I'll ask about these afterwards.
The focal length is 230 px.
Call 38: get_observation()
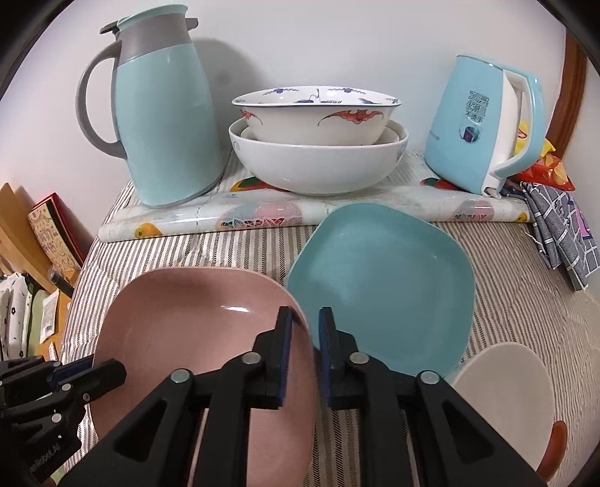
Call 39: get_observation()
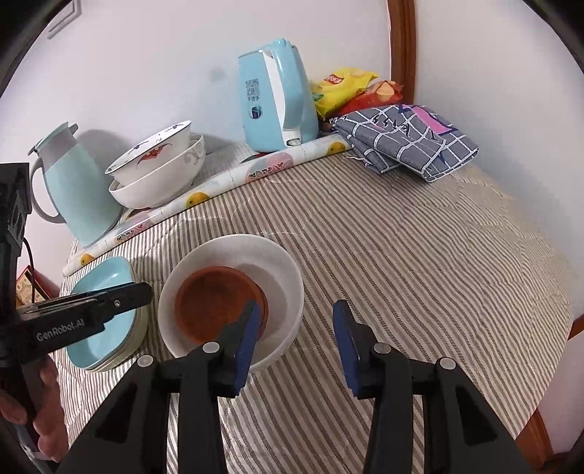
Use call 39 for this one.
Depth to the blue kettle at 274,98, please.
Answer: 30.4 centimeters.
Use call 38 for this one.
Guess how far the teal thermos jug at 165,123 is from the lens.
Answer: 17.1 centimeters.
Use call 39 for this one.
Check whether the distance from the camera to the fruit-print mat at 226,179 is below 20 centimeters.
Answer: No.
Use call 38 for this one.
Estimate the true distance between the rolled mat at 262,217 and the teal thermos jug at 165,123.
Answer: 14.3 centimeters.
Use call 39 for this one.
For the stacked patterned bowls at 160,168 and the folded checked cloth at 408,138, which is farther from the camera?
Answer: The folded checked cloth.
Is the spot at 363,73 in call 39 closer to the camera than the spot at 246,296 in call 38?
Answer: No.
